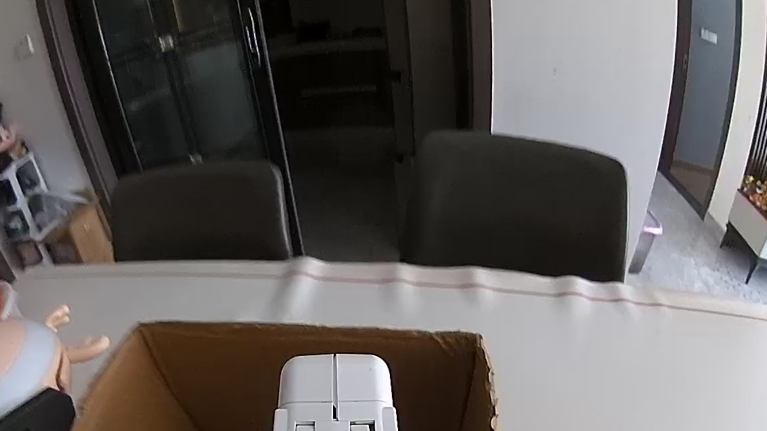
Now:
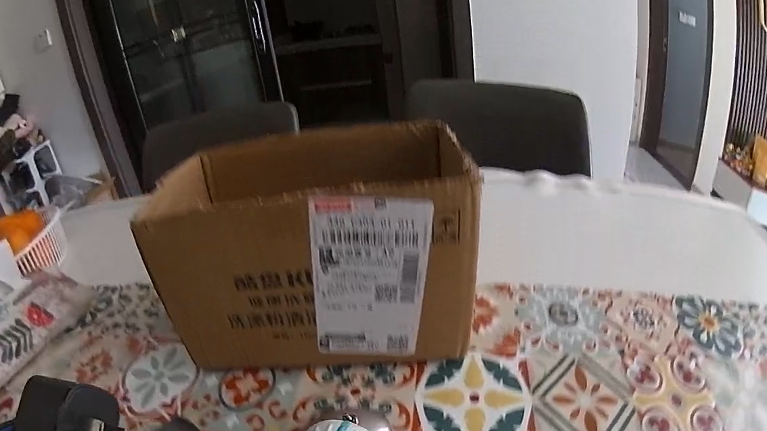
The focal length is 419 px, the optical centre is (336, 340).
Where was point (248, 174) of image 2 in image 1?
[196, 364]
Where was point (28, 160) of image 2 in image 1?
[9, 176]
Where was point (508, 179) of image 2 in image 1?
[537, 289]
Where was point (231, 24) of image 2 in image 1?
[223, 33]
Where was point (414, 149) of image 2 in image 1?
[425, 354]
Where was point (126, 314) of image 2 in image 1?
out of view
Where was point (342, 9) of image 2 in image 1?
[349, 9]
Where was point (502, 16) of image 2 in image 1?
[528, 38]
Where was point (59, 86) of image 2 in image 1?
[41, 96]
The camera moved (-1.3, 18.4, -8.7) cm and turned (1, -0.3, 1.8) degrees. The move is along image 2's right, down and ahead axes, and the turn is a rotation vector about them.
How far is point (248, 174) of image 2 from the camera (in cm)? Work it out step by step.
In image 1: (196, 364)
Lens distortion: too large to triangulate
Estimated depth ≈ 37.1 cm
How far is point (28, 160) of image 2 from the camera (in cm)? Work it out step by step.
In image 1: (9, 176)
Lens distortion: too large to triangulate
Estimated depth ≈ 140.0 cm
